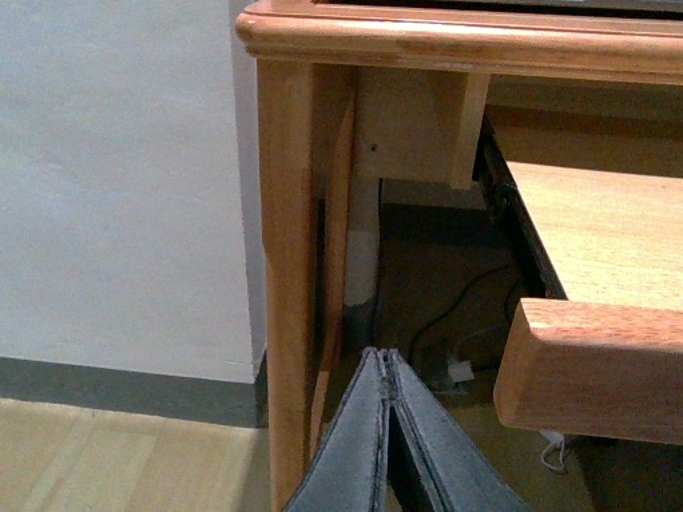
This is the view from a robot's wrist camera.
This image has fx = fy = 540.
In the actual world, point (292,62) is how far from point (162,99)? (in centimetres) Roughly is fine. 37 centimetres
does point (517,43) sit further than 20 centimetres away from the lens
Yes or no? yes
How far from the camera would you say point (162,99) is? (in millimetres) 634 millimetres
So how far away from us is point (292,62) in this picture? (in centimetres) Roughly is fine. 32 centimetres
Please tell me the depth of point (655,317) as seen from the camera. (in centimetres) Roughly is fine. 18 centimetres
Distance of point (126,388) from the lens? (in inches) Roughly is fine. 35 inches
